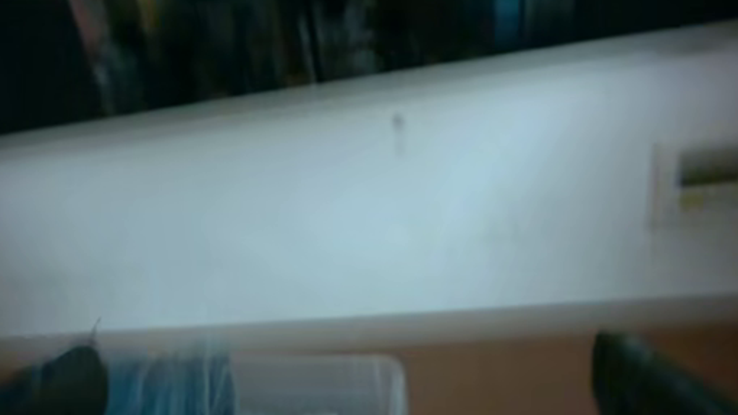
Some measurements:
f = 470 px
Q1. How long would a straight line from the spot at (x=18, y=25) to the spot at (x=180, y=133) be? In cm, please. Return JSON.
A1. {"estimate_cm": 30.0}

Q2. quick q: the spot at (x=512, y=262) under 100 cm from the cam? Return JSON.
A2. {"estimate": true}

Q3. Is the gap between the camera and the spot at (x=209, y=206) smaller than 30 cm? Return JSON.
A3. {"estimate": false}

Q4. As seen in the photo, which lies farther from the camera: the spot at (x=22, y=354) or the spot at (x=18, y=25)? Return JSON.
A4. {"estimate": "spot at (x=22, y=354)"}

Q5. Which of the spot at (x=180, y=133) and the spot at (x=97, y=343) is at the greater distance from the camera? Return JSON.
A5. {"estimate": "spot at (x=97, y=343)"}

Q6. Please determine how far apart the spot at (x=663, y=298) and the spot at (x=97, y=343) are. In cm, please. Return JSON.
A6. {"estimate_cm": 95.4}

